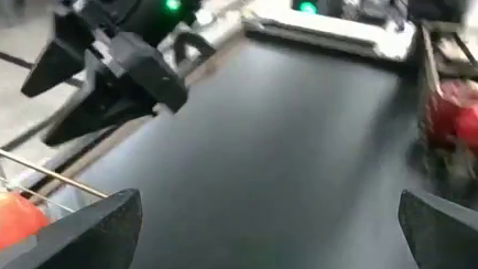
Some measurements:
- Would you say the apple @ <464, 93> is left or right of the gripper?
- Right
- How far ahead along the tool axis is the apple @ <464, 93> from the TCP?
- Around 35.1 cm
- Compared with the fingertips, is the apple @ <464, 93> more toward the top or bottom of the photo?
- Top
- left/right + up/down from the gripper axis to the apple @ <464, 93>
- Right 27.1 cm; down 3.6 cm
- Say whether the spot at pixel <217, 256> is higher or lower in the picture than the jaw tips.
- Lower
